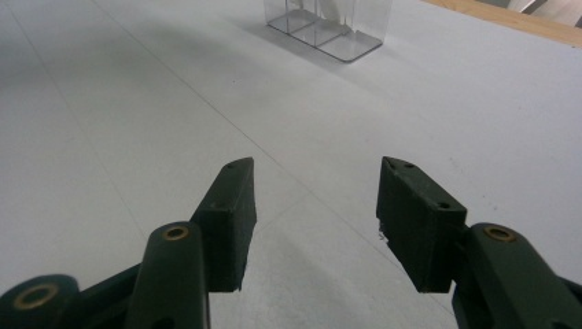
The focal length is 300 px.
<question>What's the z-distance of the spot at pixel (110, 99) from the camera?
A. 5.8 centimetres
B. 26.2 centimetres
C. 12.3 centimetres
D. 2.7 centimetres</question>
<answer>B.</answer>
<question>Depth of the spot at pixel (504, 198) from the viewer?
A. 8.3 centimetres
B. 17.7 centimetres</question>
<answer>B.</answer>
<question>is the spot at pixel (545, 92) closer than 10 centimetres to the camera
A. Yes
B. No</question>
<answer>B.</answer>
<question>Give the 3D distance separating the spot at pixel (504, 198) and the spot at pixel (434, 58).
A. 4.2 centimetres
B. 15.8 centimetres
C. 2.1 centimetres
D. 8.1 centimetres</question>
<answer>B.</answer>
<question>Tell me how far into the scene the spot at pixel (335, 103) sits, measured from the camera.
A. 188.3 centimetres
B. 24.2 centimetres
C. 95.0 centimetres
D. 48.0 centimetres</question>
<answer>B.</answer>
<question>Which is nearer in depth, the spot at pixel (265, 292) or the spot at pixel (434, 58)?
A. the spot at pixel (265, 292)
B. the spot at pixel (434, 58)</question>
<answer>A.</answer>
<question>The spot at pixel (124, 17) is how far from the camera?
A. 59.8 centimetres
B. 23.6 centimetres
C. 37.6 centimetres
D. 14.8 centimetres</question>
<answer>C.</answer>
